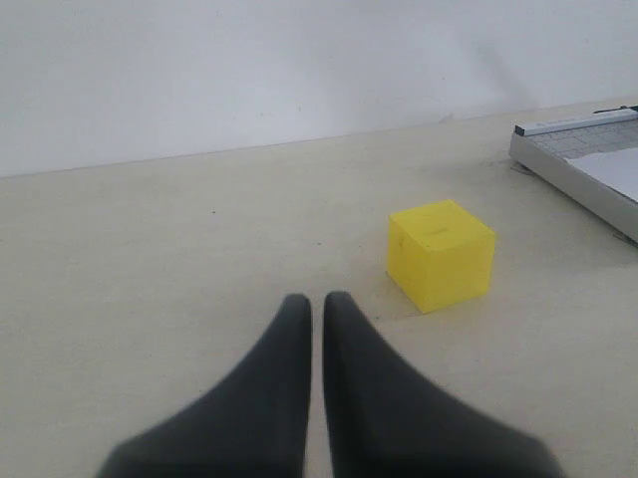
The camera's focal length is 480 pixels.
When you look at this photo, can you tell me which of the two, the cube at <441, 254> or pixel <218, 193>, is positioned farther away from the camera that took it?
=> pixel <218, 193>
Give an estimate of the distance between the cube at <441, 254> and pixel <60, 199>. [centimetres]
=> 42.8 centimetres
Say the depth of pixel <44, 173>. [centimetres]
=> 60.3 centimetres
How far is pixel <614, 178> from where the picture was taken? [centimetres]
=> 48.4 centimetres
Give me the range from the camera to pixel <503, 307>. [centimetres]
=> 38.8 centimetres
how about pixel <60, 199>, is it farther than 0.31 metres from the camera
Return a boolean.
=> true
